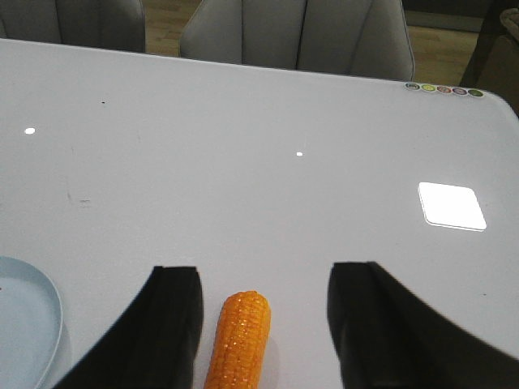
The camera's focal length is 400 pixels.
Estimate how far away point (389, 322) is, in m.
0.088
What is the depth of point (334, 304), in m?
0.104
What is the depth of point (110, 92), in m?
0.657
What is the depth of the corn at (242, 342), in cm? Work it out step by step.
Actual size ≈ 4.0 cm
Edge pixels: (216, 336), (265, 347)
Size in the image = sqrt((265 - 216)^2 + (347 - 336)^2) = 50 px
Distance = focal length * actual size / size in the image = 400 * 4.0 / 50 = 32.0 cm
